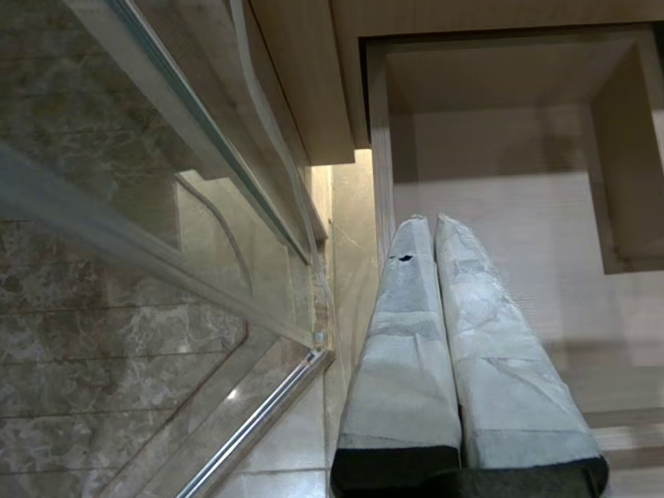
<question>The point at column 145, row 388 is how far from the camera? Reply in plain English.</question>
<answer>In this image, the depth of the point at column 145, row 388 is roughly 28.7 in.</answer>
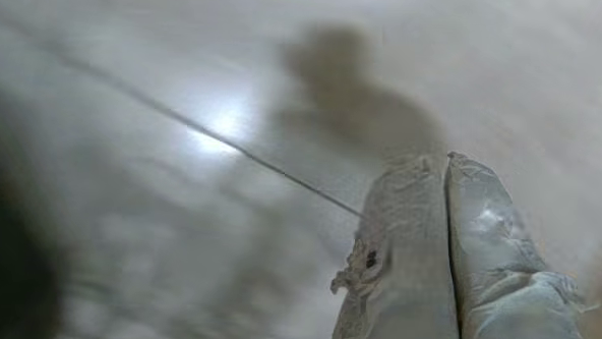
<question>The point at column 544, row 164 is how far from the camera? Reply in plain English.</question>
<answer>In this image, the depth of the point at column 544, row 164 is roughly 23.9 in.</answer>
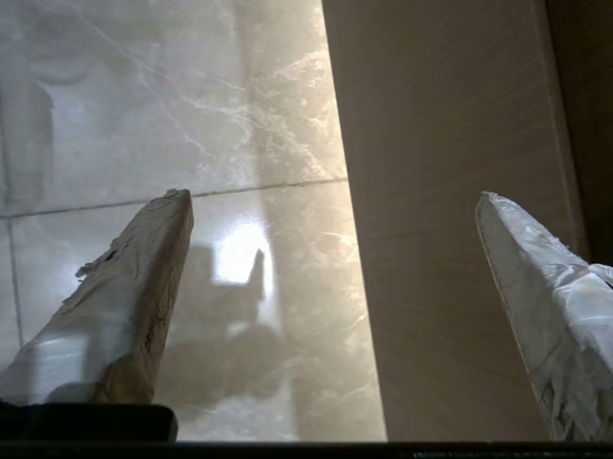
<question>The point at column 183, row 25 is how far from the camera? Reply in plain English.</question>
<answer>In this image, the depth of the point at column 183, row 25 is roughly 22.6 in.</answer>
